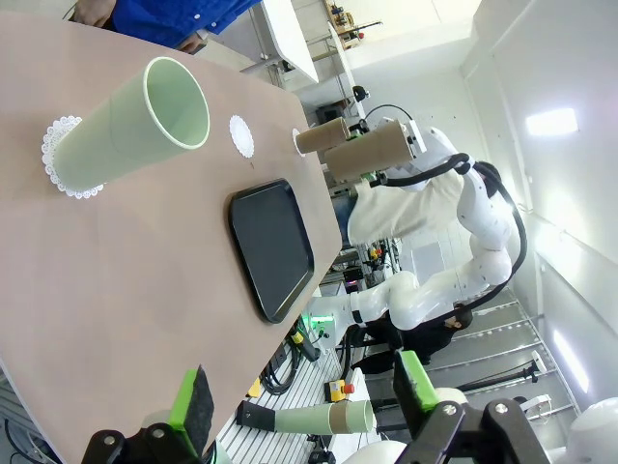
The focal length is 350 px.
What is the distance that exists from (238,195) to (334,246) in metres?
0.66

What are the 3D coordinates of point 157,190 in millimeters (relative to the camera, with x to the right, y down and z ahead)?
(-196, -65, 444)

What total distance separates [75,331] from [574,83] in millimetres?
3427

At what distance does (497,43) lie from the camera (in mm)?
3226

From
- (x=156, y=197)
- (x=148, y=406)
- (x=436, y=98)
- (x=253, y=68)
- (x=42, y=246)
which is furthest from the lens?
(x=436, y=98)

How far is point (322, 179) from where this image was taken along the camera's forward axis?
49.73 inches

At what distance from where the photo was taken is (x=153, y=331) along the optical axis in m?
0.39

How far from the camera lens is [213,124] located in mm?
617

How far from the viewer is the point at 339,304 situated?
3.887 ft

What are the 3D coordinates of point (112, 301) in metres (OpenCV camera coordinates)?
(-0.207, 0.067, 0.339)

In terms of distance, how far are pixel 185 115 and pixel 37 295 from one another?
0.723 feet

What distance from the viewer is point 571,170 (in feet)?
8.37

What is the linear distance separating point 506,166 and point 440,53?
1.72m

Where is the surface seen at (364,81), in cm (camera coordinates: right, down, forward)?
(81.8, -209.9, 430.5)

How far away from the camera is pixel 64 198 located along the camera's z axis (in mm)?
299

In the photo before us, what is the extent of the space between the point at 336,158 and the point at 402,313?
0.60 meters

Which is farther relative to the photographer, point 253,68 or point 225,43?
point 225,43

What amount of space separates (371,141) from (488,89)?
4.45m

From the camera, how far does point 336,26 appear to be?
3894 mm

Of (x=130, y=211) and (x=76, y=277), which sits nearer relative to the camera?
(x=76, y=277)

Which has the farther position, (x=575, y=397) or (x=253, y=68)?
(x=575, y=397)

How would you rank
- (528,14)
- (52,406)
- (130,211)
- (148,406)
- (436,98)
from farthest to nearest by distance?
(436,98) → (528,14) → (130,211) → (148,406) → (52,406)

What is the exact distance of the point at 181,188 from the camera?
49.6 cm
